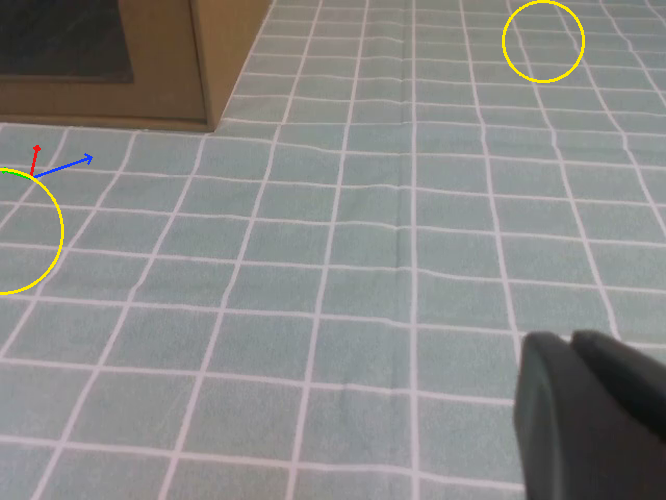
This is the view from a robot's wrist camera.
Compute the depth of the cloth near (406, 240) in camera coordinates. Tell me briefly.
The depth is 35.8 cm.
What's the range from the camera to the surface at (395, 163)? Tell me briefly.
Approximately 42.0 cm.
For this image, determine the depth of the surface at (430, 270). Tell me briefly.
The depth is 33.8 cm.
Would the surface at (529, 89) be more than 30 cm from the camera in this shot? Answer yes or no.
yes
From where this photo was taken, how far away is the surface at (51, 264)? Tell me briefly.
It's about 34.5 cm away.
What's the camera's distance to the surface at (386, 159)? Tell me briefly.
42.2 cm, roughly.
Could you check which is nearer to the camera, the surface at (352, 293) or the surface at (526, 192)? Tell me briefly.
The surface at (352, 293).
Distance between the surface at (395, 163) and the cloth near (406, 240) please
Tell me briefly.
They're about 8.2 cm apart.
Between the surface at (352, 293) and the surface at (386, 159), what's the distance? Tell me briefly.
They're about 13.2 cm apart.
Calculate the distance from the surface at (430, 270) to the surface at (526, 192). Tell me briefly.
9.9 cm
